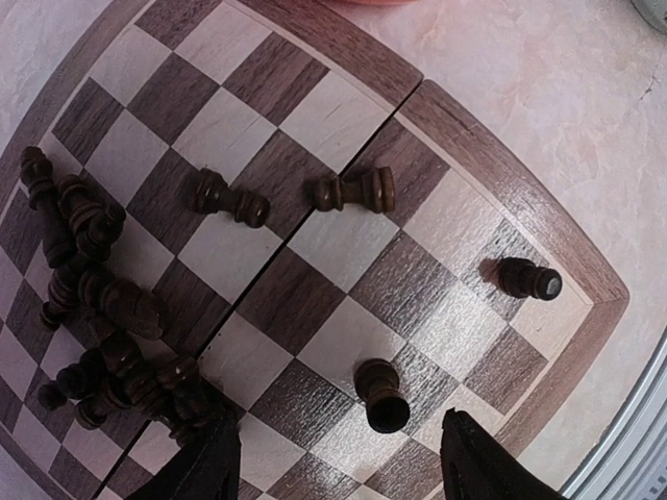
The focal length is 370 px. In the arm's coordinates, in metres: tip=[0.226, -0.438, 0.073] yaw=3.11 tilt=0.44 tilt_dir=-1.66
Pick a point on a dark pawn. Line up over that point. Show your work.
Dark pawn: pixel (376, 377)
Spot straight below the gripper: (335, 383)
Error right in the image ≈ 0.014 m
Error up in the image ≈ 0.006 m
Image right, in the arm's axes = (cos(yaw), sin(yaw)) = (cos(3.11), sin(3.11)) = (-1.000, 0.032)
Image up, in the arm's axes = (-sin(yaw), cos(yaw)) = (-0.032, -1.000)
Move = error right × image right + error up × image up = 0.014 × (-1.000, 0.032) + 0.006 × (-0.032, -1.000) = (-0.014, -0.006) m
New position = tip + move = (0.226, -0.438) + (-0.014, -0.006) = (0.212, -0.444) m
Distance to move = √((-0.014)² + (-0.006)²) = 0.015 m
Lined up to begin with (within 0.02 m)? 0.015 < 0.02, so yes
